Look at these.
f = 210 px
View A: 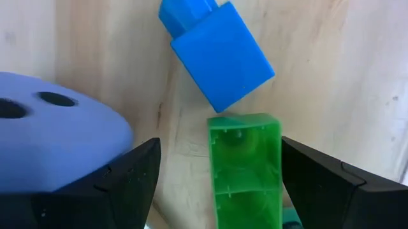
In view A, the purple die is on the left.
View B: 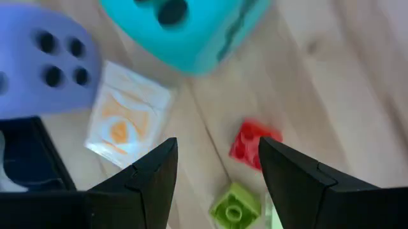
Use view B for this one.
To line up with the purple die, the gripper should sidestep left.
